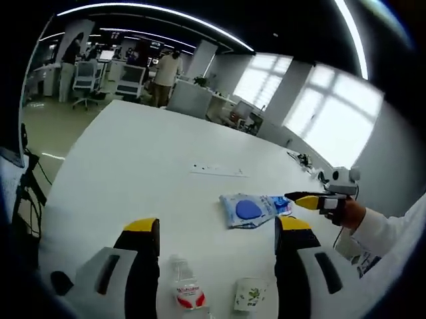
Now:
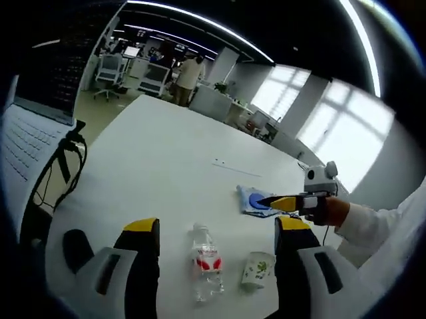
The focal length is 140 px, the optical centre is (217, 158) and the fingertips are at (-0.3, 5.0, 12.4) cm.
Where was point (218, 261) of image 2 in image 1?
[201, 297]
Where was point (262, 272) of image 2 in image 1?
[255, 299]
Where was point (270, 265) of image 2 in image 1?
[264, 289]
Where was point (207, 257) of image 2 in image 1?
[188, 295]
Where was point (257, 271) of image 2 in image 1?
[249, 298]
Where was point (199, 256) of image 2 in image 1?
[179, 295]
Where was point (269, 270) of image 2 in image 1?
[262, 295]
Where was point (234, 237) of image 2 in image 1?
[221, 260]
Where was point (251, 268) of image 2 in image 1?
[243, 296]
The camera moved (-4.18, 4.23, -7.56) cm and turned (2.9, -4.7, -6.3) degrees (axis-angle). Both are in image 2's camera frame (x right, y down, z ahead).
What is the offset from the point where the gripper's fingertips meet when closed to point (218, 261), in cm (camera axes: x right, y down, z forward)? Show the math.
Same point in image 1: (201, 297)
Lens distortion: too large to triangulate
Depth by eye ~ 20.4 cm
Right of the camera ~ 0.1 cm
Down from the camera ~ 18.8 cm
Offset = (right, down, depth) - fingertips = (0.1, 18.8, 20.4) - (-0.3, 5.0, 12.4) = (0.4, 13.8, 8.0) cm
Would the fingertips close on that exact spot? no
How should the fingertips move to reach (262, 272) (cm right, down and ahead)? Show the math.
Same point in image 1: (255, 299)
Lens distortion: too large to triangulate
Depth by eye ~ 21.0 cm
Right of the camera ~ 9.5 cm
Down from the camera ~ 24.2 cm
Offset = (right, down, depth) - fingertips = (9.5, 24.2, 21.0) - (-0.3, 5.0, 12.4) = (9.8, 19.2, 8.6) cm
Would the fingertips close on that exact spot? no
